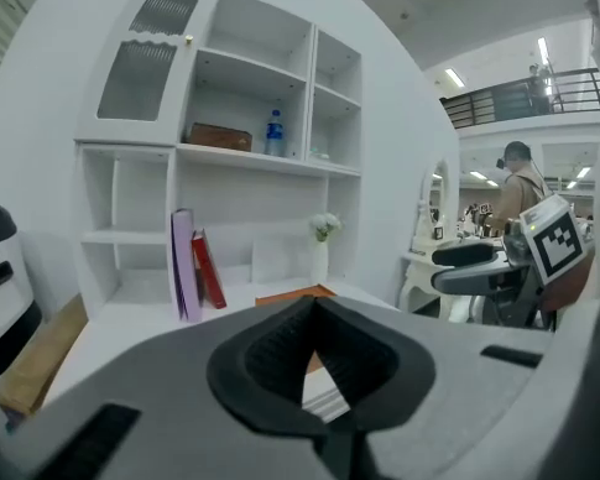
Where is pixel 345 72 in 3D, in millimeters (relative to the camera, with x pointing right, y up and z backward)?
(231, 876, -721)

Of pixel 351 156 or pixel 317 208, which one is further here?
pixel 317 208

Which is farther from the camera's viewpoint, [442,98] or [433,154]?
[442,98]

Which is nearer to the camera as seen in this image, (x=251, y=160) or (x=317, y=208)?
(x=251, y=160)

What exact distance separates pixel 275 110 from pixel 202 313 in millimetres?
823

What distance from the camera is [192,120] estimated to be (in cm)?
60.0

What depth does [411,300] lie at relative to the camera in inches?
58.90

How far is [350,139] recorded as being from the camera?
768mm

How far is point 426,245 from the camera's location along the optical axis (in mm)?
1344

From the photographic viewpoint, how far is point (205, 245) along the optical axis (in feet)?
1.914

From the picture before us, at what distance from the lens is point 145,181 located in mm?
615

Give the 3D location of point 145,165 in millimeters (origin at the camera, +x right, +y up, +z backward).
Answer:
(-629, 272, -598)

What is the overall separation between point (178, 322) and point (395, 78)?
1.901 metres

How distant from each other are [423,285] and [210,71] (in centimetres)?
177.7

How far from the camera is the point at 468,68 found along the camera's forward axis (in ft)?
6.706

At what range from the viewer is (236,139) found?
0.538m

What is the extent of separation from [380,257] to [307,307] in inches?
49.70
